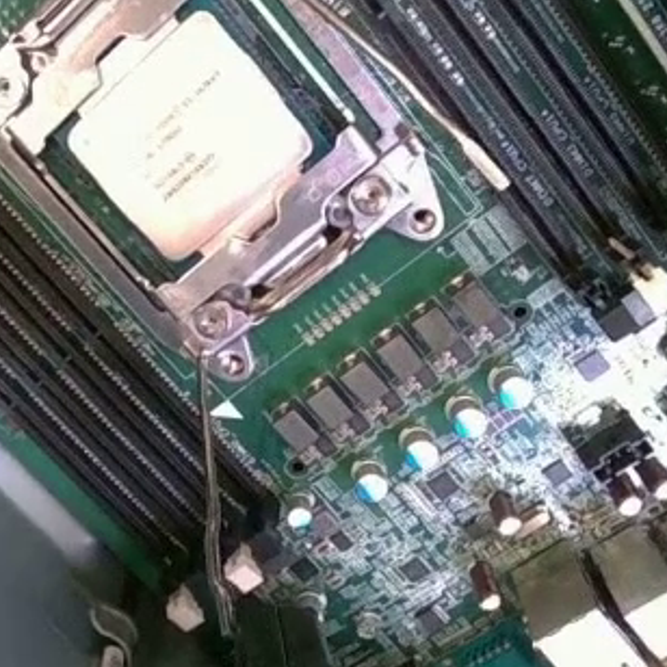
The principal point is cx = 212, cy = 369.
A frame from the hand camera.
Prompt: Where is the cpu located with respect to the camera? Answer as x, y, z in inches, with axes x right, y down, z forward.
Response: (-0.2, -1.8, 7.4)

